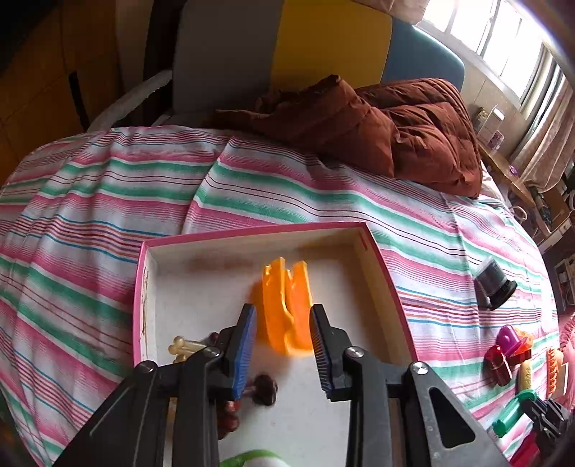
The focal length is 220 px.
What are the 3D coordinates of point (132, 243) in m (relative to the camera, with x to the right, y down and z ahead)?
(-0.142, -0.007, 0.175)

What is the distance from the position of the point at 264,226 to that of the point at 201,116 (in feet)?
2.461

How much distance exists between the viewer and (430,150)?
251mm

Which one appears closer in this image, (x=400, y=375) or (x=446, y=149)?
(x=400, y=375)

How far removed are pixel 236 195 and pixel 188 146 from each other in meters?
0.118

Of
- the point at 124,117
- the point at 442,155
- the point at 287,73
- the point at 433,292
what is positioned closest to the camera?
the point at 433,292

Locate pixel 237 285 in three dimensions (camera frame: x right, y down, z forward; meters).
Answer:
(-0.035, 0.027, 0.168)

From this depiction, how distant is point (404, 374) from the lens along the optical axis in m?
0.064

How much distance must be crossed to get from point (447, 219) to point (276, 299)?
0.975ft

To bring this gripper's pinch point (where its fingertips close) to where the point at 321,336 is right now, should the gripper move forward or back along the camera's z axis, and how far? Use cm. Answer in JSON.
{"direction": "back", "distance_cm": 4.3}

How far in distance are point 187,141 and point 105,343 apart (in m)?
0.262

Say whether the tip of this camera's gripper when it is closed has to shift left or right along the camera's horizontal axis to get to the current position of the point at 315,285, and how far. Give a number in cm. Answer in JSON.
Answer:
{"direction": "right", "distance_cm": 2.7}

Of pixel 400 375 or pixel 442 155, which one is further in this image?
pixel 442 155

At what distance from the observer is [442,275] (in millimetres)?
212

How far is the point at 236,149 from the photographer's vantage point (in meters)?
0.254

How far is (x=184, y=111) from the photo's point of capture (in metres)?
0.672

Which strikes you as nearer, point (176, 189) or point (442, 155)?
point (176, 189)

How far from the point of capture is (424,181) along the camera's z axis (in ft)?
0.907

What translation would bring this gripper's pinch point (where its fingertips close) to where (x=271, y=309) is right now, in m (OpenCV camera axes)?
(-0.007, 0.001, 0.001)

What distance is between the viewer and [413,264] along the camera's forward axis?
21.0cm

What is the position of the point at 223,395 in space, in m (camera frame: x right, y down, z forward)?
(-0.020, 0.049, 0.061)

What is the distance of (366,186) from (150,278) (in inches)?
10.03

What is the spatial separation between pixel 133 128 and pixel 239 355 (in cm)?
40.4

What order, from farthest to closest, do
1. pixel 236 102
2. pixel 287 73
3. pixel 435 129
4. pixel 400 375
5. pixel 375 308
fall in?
pixel 236 102, pixel 287 73, pixel 435 129, pixel 375 308, pixel 400 375

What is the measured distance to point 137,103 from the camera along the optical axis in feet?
1.441

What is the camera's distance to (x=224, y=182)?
221 mm

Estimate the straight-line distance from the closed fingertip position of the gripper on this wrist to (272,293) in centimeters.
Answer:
1.2
